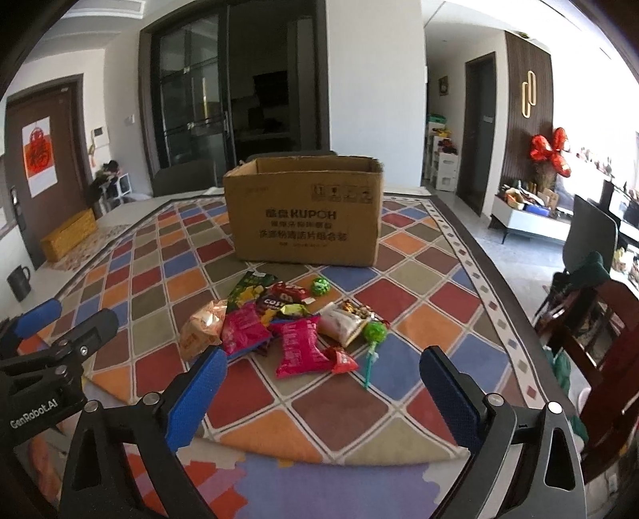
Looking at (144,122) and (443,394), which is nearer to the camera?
(443,394)

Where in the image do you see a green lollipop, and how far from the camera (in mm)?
[375,333], 246 mm

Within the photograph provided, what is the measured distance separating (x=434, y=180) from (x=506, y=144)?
163.7cm

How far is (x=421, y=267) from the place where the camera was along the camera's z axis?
38.0 cm

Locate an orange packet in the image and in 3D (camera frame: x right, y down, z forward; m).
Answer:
(200, 329), at (-0.124, 0.072, 0.227)

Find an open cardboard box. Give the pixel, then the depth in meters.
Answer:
(306, 216), 0.344 meters

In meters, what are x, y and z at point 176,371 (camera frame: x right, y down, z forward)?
(-0.163, 0.124, 0.225)

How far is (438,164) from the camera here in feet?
10.424

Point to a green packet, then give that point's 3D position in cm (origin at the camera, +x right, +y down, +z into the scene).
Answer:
[248, 290], at (-9.9, 4.2, 33.0)

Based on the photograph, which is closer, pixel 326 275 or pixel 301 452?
pixel 301 452

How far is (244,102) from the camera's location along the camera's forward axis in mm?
3114

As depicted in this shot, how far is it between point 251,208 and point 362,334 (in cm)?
23.3

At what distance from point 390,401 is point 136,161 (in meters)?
2.422

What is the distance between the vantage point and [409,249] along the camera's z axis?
1.410 feet

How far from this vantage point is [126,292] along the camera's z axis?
1.140 feet

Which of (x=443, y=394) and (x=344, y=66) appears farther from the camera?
(x=344, y=66)

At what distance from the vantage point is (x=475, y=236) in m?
2.066

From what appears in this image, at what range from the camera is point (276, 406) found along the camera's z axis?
0.195 metres

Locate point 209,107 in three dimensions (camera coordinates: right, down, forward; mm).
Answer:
(-836, -1174, 1479)

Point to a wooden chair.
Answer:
[600,319]

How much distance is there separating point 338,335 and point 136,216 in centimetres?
89.5

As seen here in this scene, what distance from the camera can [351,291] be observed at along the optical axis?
0.338 metres
